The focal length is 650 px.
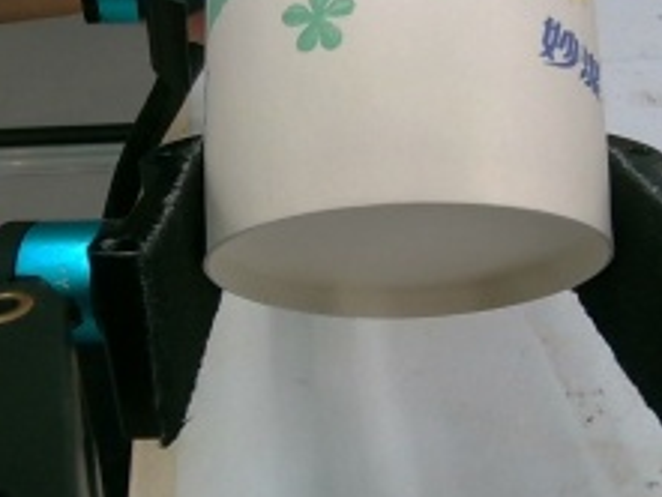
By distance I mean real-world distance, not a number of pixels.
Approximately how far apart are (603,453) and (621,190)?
16.2 centimetres

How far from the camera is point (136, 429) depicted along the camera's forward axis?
8.1cm

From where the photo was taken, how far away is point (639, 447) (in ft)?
0.732

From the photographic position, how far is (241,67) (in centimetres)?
8.0

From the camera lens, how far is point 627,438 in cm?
22.6

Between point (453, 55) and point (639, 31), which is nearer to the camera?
point (453, 55)

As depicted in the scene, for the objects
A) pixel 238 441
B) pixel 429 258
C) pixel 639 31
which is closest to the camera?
pixel 429 258

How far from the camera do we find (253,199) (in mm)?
76

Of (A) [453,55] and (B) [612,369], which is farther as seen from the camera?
(B) [612,369]

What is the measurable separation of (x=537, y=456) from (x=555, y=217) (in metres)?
0.171

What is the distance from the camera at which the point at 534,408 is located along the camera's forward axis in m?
0.235

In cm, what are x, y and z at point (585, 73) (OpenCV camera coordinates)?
(3.3, -2.3, 8.2)

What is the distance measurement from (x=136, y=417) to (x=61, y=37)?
7.221 ft

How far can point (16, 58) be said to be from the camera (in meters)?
1.910

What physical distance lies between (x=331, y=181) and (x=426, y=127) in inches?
0.48

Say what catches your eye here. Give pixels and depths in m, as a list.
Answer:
- cup (405, 85): 0.072 m

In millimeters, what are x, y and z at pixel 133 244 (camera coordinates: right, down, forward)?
(-22, -1, 75)

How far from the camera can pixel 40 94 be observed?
1.747 m
